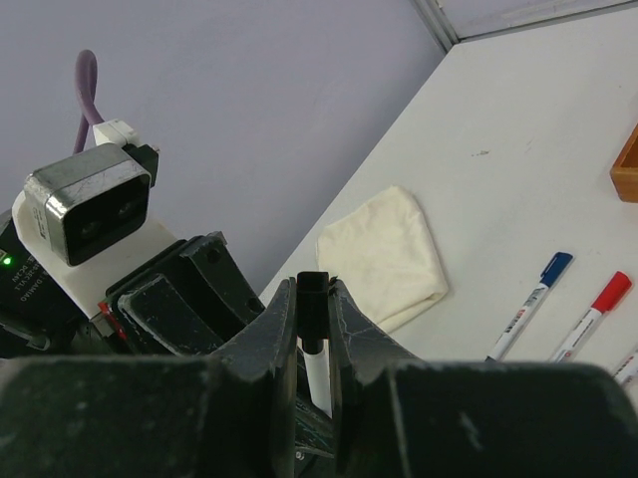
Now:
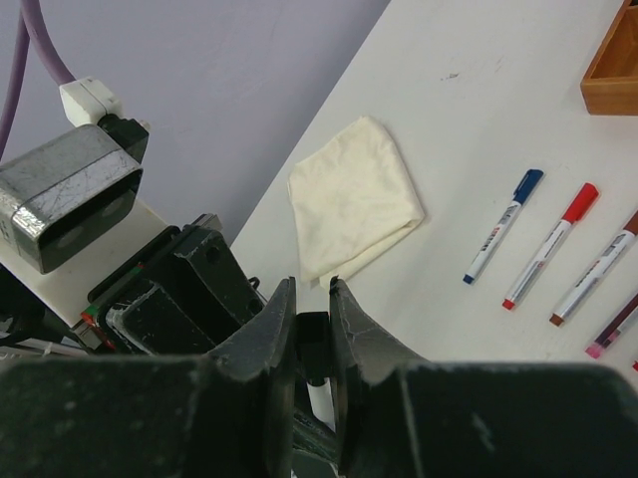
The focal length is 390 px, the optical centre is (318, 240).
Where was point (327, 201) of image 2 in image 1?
[352, 266]
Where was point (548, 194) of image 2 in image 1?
[577, 279]
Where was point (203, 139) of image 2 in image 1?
[240, 197]
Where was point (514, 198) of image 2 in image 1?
[541, 280]
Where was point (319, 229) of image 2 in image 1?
hidden
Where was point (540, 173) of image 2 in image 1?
[569, 257]
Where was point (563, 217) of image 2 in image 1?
[593, 305]
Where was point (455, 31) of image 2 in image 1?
[487, 111]
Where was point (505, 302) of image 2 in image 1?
hidden
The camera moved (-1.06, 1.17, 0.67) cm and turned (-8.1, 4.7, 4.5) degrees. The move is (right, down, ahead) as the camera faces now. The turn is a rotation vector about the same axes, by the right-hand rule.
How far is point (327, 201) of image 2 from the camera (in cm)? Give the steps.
In image 1: (352, 266)
Lens distortion: small
With the camera's turn undone = (352, 266) rotated by (8.1, -4.7, -4.5) degrees = (320, 209)
Shift in y = 209 - 201 = 8 px, too small to triangulate
Depth by eye ≈ 59.6 cm
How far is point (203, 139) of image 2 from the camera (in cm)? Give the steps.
In image 1: (240, 197)
Lens distortion: small
With the camera's turn undone = (240, 197) rotated by (8.1, -4.7, -4.5) degrees = (198, 146)
Shift in y = 146 - 139 = 7 px, too small to triangulate
Depth by eye ≈ 71.9 cm
